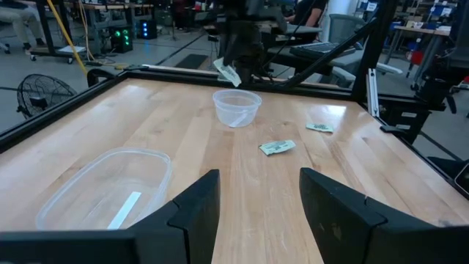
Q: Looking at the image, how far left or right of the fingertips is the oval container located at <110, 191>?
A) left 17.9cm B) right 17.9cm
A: A
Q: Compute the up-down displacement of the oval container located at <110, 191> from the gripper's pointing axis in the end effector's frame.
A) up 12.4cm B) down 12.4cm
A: B
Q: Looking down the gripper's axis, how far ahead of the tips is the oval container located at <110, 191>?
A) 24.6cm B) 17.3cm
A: B
